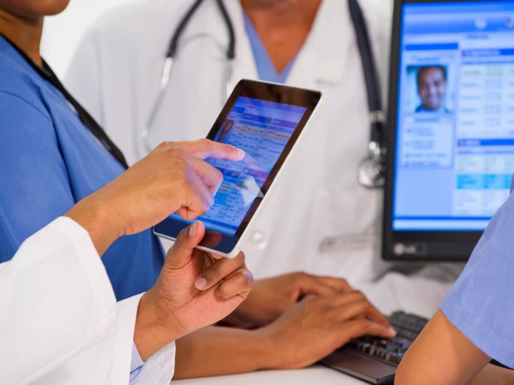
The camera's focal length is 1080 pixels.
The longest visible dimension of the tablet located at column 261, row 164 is 0.17 m.
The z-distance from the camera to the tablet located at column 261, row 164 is 1.01 m.
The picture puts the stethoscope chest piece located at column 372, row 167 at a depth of 1.52 m.
